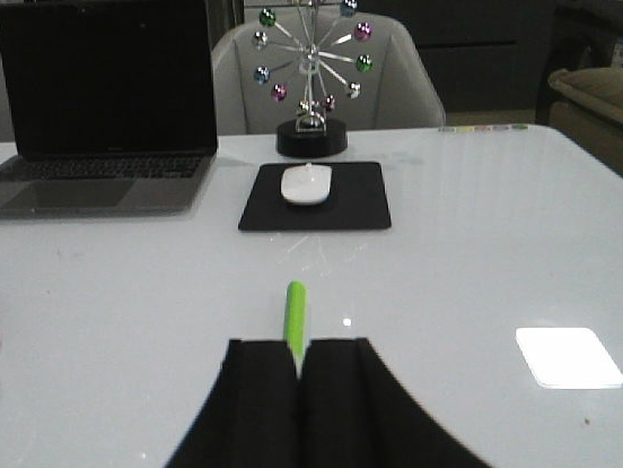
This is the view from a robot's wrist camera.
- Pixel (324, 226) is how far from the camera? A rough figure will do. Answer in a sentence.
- It's about 588 millimetres away.
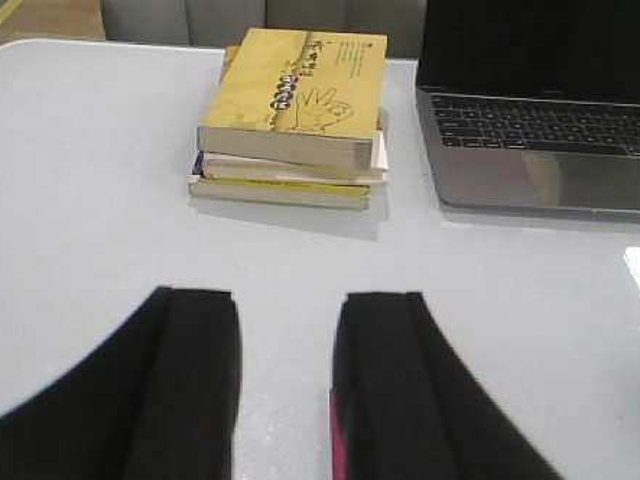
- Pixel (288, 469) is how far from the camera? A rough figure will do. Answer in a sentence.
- It's about 410 millimetres away.
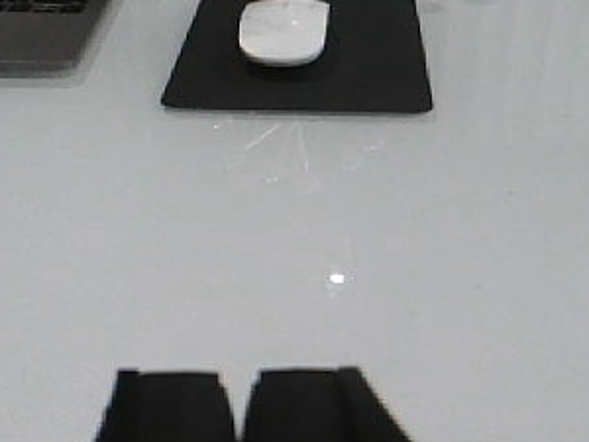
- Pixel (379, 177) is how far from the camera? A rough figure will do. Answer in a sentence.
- It's about 506 millimetres away.
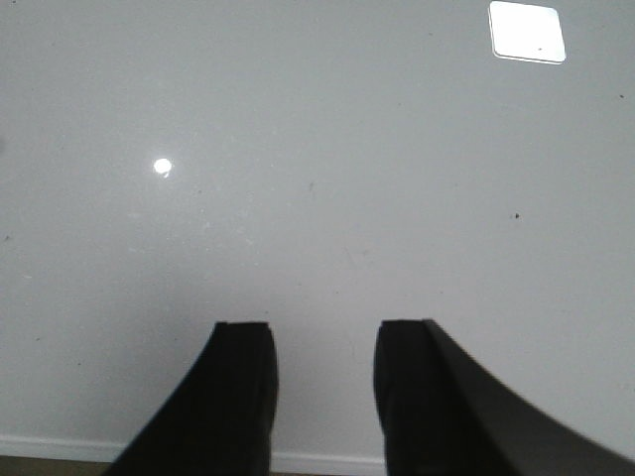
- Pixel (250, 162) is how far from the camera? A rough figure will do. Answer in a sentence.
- It's about 355 millimetres away.
